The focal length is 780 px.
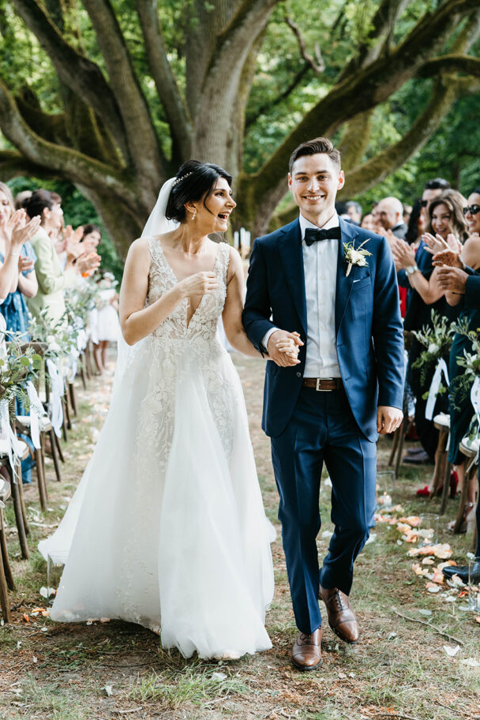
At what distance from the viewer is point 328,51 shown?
16591mm

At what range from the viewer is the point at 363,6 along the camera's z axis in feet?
37.7

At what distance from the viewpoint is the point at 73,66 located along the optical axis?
1100cm

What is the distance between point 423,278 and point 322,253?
277cm

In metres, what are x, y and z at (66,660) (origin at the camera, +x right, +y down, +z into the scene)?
(-0.80, 1.39, 3.59)

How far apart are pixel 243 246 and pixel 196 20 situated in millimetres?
3567

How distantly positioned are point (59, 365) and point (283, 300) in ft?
11.0

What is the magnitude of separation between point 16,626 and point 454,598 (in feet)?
7.64

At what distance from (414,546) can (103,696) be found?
2.50 meters

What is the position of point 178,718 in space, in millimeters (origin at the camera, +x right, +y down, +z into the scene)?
(-244, 1432, 3087)

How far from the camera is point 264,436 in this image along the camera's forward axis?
808cm

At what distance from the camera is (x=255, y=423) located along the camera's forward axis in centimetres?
863

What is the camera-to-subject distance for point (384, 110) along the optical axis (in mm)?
17300

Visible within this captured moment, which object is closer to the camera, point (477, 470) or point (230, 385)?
point (230, 385)

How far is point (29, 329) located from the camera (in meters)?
5.91

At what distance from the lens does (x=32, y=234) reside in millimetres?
4981

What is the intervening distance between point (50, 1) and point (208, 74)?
136 inches

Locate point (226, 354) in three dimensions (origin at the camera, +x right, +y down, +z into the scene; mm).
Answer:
(-67, -30, 3978)

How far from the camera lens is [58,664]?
3.55 m

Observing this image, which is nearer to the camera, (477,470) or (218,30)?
(477,470)

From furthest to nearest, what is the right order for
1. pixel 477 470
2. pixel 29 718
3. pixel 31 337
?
pixel 31 337, pixel 477 470, pixel 29 718

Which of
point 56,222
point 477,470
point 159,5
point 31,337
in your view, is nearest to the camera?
point 477,470

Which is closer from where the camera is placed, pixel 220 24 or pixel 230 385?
pixel 230 385
